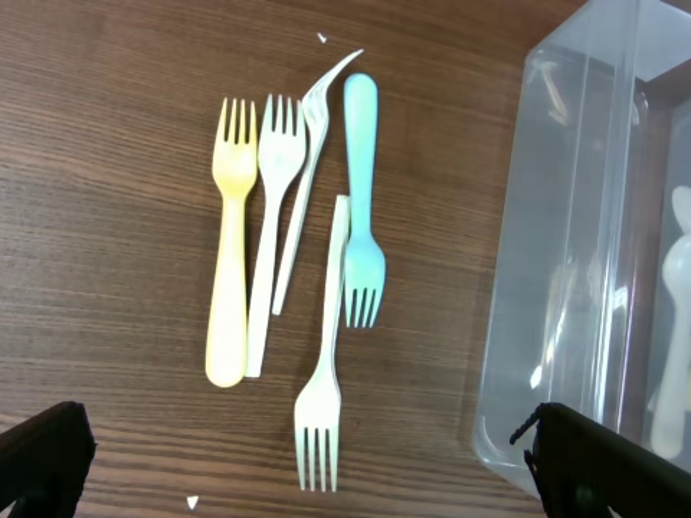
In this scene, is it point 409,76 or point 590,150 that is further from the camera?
point 409,76

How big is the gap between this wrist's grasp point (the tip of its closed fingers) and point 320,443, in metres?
0.182

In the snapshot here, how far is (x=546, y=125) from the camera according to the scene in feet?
1.054

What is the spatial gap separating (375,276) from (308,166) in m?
0.077

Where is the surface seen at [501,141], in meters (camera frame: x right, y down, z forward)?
(0.108, -0.081, 0.332)

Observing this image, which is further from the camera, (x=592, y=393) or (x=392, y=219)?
(x=392, y=219)

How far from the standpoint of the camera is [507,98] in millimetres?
338

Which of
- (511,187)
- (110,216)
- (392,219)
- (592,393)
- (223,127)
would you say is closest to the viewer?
(592,393)

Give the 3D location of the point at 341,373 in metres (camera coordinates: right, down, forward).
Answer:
(-0.003, 0.067, 0.275)

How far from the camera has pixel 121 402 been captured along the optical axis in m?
0.234

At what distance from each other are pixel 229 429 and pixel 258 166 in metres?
0.149

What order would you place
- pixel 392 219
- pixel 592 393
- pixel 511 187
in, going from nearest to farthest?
pixel 592 393 < pixel 392 219 < pixel 511 187

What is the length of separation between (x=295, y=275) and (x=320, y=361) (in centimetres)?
5.2

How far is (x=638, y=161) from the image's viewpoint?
368mm

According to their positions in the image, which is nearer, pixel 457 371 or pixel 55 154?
pixel 55 154

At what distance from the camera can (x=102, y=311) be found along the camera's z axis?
0.237 meters

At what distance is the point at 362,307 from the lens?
0.280 meters

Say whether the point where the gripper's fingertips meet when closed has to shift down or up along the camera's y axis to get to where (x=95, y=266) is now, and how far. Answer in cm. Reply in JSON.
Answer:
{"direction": "up", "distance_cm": 3.0}

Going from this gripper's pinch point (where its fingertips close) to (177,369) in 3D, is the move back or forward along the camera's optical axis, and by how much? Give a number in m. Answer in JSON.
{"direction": "forward", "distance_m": 0.150}

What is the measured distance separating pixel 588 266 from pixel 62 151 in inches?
10.97

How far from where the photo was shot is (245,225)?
0.266 metres

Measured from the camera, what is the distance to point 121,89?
25.3cm

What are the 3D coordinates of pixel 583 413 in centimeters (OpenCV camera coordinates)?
(10.9, 7.1, 22.1)

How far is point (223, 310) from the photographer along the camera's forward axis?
252 millimetres

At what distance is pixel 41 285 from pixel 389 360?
0.646 ft

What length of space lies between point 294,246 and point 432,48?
0.172 m

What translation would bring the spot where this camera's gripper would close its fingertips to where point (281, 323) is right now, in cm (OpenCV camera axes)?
(-3.0, 0.3, 17.2)
